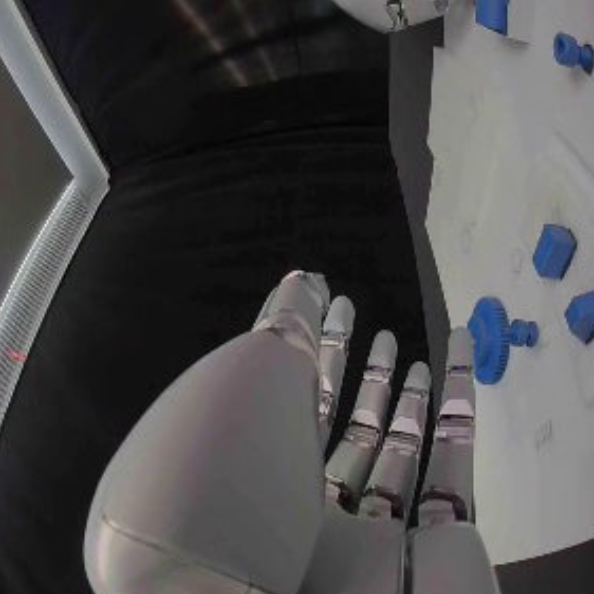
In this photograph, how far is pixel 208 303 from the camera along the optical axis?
88.9 cm

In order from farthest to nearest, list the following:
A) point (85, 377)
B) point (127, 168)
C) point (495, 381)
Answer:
1. point (127, 168)
2. point (85, 377)
3. point (495, 381)

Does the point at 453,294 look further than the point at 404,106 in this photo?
No

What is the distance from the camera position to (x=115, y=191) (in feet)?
4.564

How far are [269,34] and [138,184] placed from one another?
3.032ft

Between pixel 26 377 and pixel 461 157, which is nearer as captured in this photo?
pixel 461 157

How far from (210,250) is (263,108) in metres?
0.698

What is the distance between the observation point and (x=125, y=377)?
0.792m

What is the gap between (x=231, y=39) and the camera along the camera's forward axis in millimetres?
1039

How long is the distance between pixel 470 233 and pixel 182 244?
101.1 cm

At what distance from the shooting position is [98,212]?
4.324ft

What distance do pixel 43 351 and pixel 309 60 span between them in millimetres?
1585

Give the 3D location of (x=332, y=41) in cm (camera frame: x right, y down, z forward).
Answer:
(18.6, -88.6, 105.5)

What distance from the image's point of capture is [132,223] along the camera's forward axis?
3.897 ft

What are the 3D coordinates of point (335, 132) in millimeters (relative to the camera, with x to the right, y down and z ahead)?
(196, -631, 1284)

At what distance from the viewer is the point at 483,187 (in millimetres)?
228

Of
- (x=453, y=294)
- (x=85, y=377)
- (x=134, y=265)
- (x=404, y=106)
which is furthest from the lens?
(x=134, y=265)

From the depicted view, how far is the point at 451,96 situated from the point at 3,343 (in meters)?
1.623

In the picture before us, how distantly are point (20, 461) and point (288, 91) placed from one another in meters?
1.743

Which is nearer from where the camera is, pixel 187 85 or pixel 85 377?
pixel 85 377

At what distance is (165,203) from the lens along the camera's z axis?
3.970 ft

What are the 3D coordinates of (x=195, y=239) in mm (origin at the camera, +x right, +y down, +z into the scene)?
(-392, -183, 1046)

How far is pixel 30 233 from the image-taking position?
0.984m
